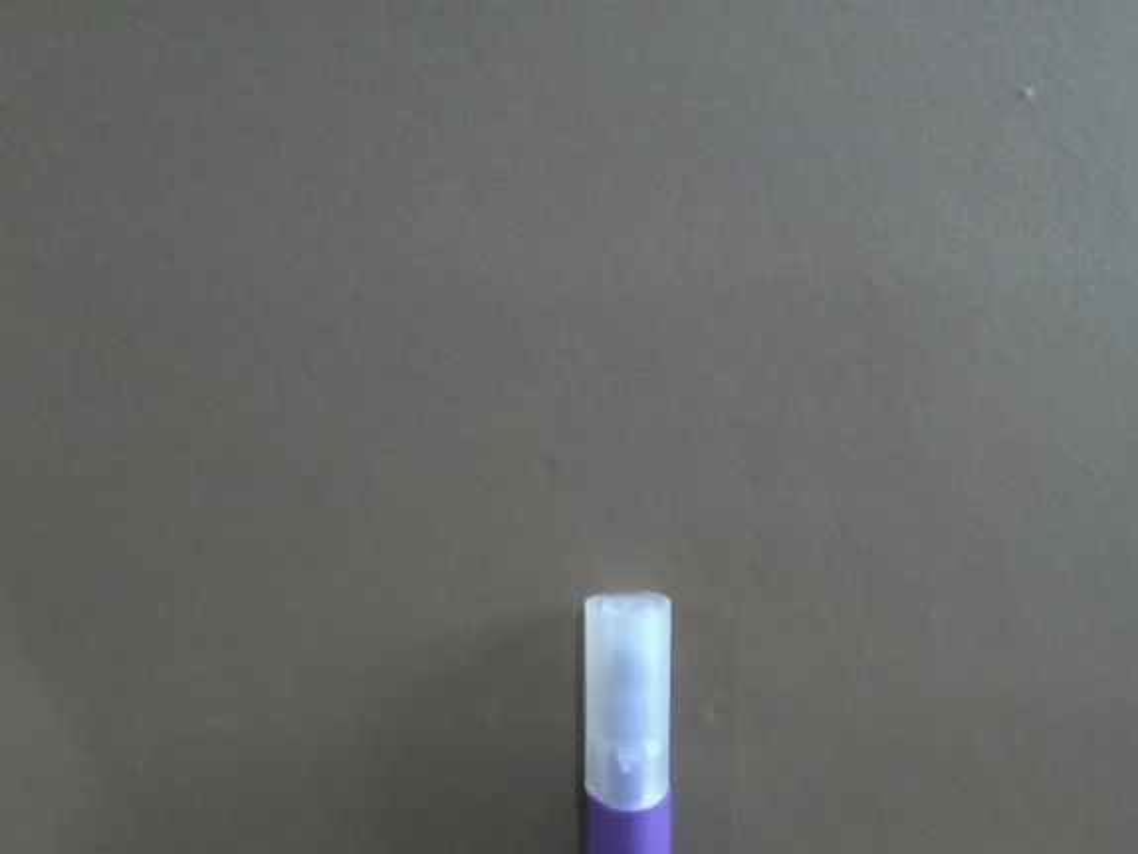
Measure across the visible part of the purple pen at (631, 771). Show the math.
True size ≈ 1.5 cm
Opposite edges: (585, 771), (669, 771)
Apparent size = 669 - 585 = 84 px
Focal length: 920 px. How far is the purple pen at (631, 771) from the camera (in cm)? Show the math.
Depth = focal length × true size / apparent size = 920 × 1.5 / 84 = 16.4 cm
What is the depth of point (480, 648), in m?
0.17
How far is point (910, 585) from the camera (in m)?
0.18
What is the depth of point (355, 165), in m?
0.16
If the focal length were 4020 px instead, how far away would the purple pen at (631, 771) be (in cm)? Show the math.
Depth = focal length × true size / apparent size = 4020 × 1.5 / 84 = 71.8 cm
